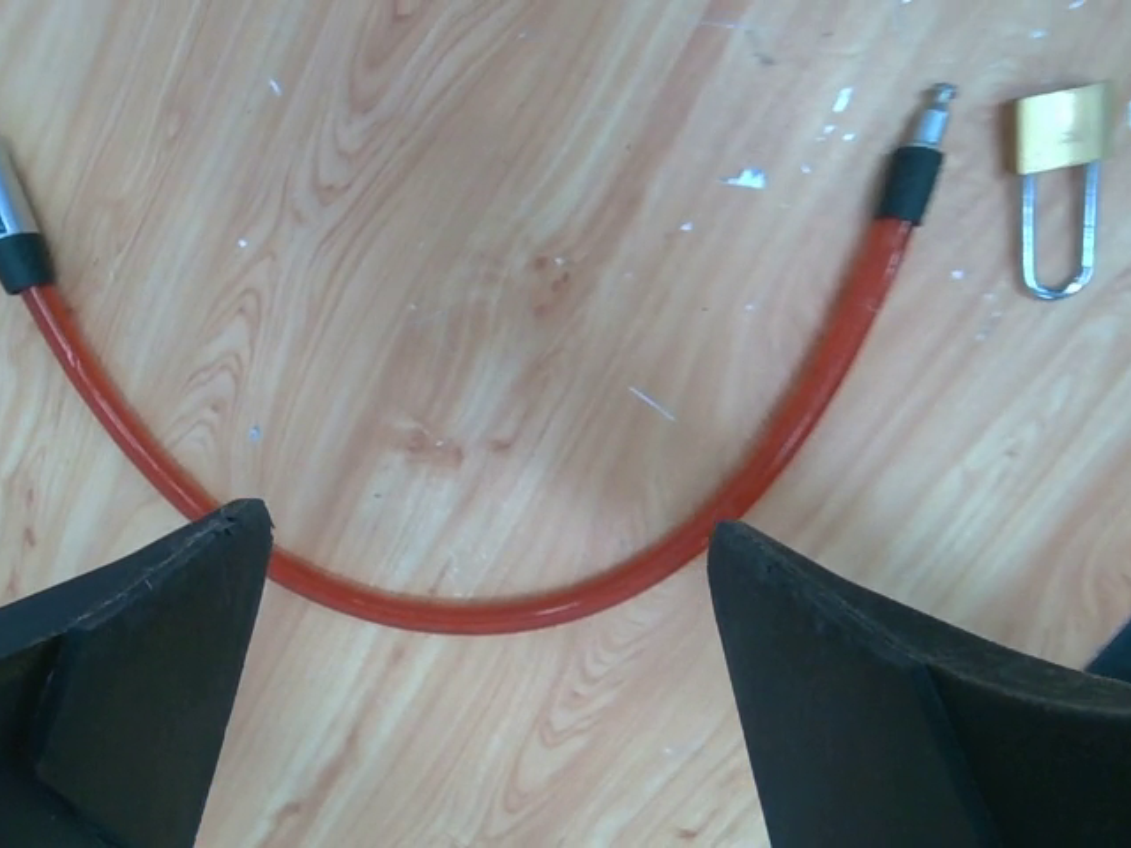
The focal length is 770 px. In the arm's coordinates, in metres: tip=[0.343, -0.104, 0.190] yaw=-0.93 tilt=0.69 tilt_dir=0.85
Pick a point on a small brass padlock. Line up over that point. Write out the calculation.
Small brass padlock: pixel (1066, 119)
Spot straight below the gripper: (563, 394)
Offset right in the image ≈ 0.170 m
Offset up in the image ≈ 0.104 m
Image right, in the arm's axes = (cos(yaw), sin(yaw)) = (cos(-0.93), sin(-0.93)) = (0.598, -0.802)
Image up, in the arm's axes = (-sin(yaw), cos(yaw)) = (0.802, 0.598)
Move = offset right × image right + offset up × image up = 0.170 × (0.598, -0.802) + 0.104 × (0.802, 0.598) = (0.185, -0.074) m
New position = tip + move = (0.343, -0.104) + (0.185, -0.074) = (0.528, -0.178) m
Distance to move = √(0.185² + (-0.074)²) = 0.199 m
Already lined up (within 0.02 m)? 0.199 ≥ 0.02, so no
